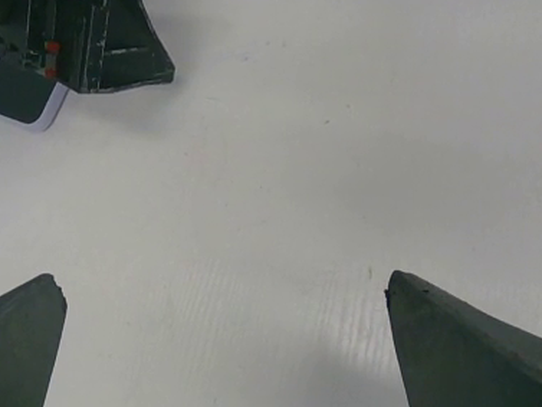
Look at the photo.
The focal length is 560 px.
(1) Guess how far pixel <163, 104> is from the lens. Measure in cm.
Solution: 40.5
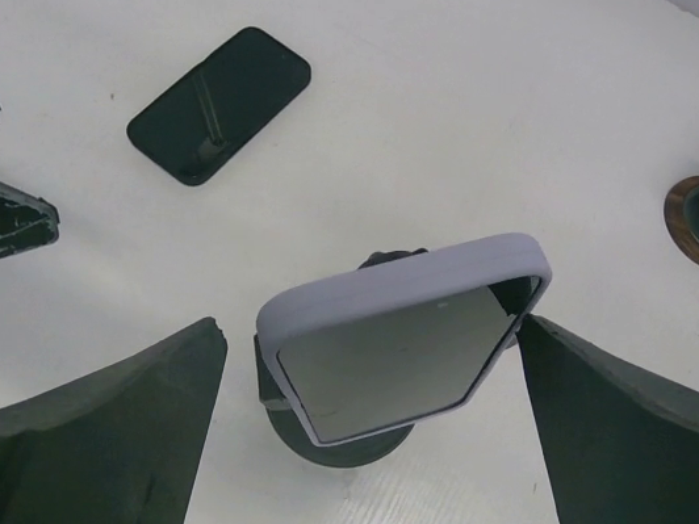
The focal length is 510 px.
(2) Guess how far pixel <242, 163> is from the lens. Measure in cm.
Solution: 41.4
